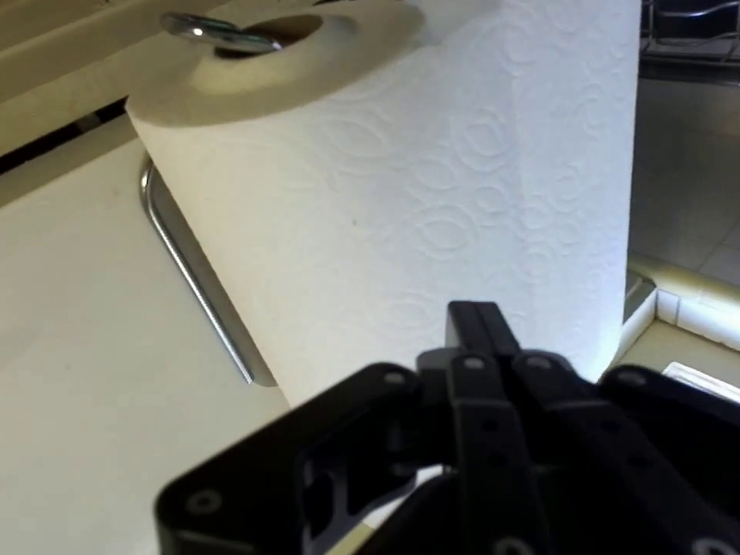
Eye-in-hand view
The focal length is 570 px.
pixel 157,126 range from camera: 19 centimeters
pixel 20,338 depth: 27 centimeters
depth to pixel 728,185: 62 centimeters
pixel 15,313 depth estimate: 26 centimeters
